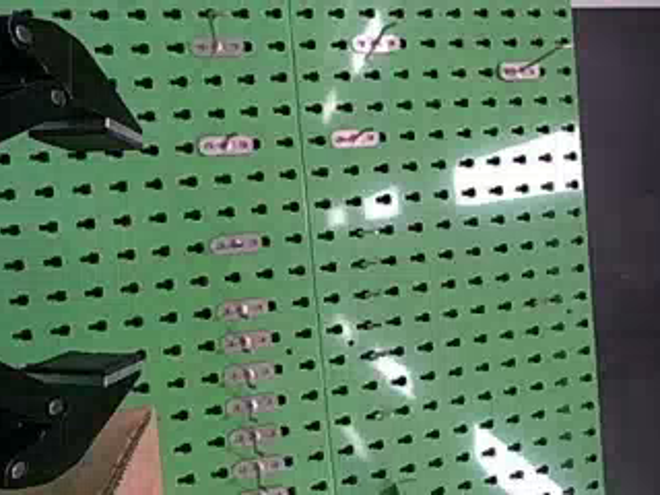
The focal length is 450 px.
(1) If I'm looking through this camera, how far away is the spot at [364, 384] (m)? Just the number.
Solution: 0.713
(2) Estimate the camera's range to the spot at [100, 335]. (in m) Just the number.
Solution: 0.635
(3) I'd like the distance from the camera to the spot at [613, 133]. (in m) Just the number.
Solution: 1.652
